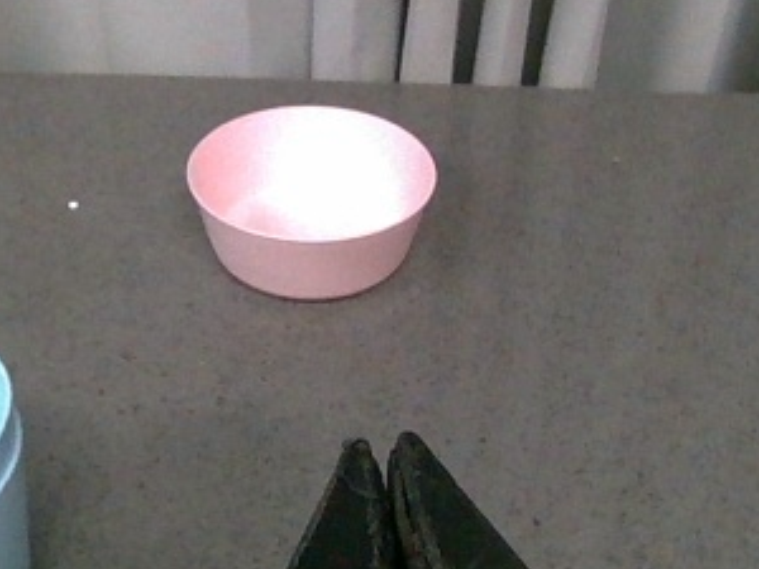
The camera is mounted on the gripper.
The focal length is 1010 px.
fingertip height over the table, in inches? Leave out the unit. 8.9
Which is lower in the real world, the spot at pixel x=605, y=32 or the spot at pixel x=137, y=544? spot at pixel x=137, y=544
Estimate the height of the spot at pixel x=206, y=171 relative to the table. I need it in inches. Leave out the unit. 1.5
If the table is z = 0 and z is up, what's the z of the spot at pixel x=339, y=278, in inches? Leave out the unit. 0.7
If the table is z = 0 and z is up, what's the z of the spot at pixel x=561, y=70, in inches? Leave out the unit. 0.7
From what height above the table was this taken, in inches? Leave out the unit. 11.9
